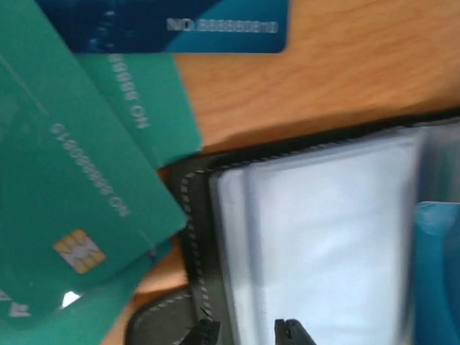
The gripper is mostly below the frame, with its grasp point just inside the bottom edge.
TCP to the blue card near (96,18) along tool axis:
0.018 meters.
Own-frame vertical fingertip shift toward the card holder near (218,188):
Up.
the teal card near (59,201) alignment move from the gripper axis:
Left by 0.046 meters, up by 0.035 meters.
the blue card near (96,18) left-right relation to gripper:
Left.
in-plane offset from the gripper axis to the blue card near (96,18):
Left by 0.033 meters, up by 0.074 meters.
